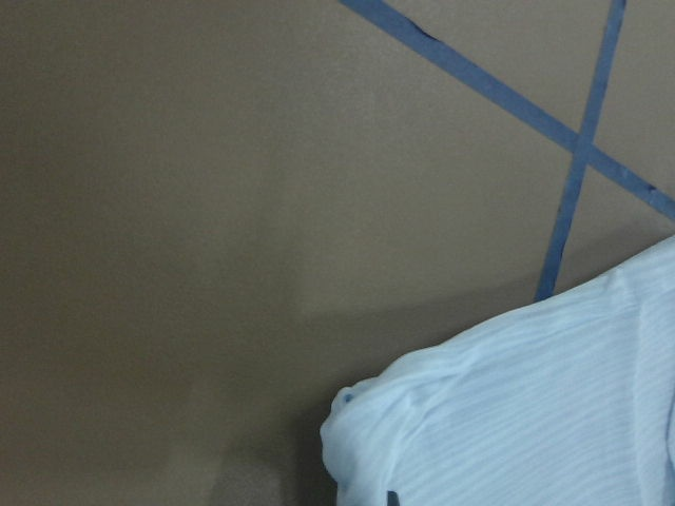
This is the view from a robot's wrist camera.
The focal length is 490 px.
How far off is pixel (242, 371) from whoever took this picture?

6 inches.

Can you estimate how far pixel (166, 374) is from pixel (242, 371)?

1 inch.

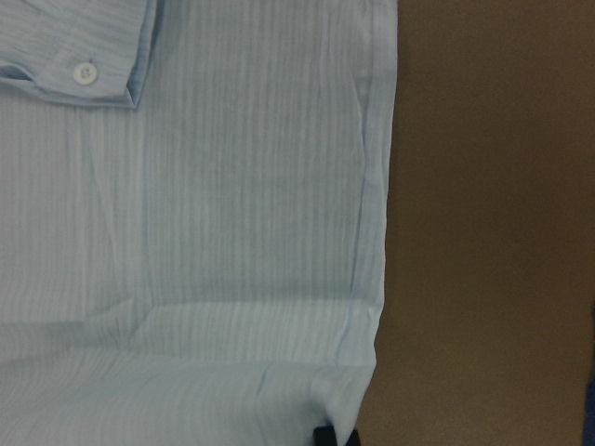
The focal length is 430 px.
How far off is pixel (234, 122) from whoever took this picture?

9 inches.

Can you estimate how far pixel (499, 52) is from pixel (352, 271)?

5 inches.

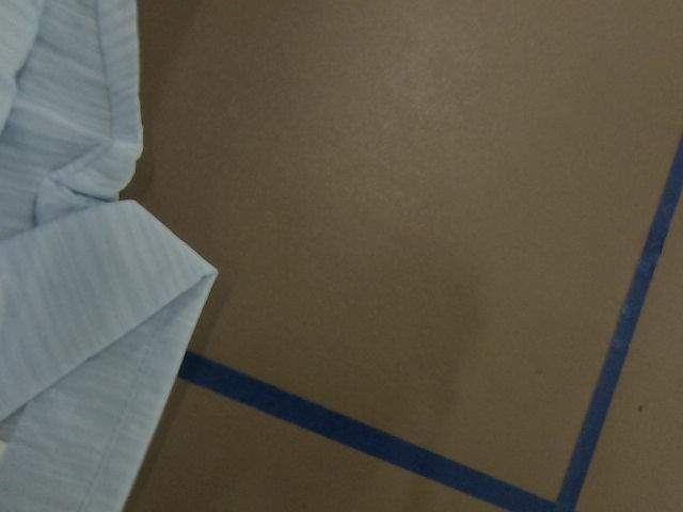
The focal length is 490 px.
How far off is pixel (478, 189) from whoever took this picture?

8 inches.

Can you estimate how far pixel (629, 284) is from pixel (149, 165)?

8 inches.

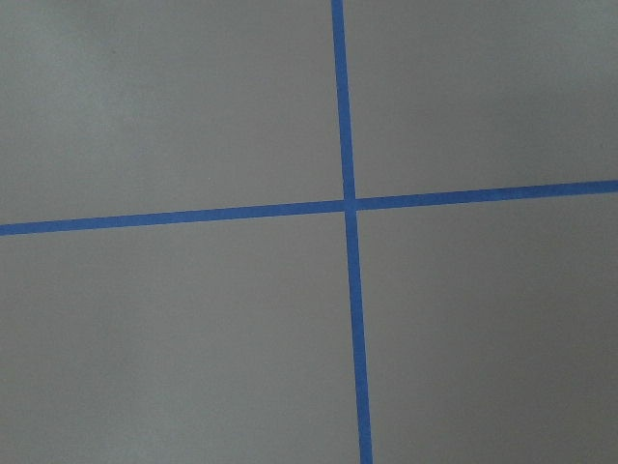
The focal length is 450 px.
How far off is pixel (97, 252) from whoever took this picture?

16 inches.

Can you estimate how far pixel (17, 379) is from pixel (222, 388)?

8 inches.

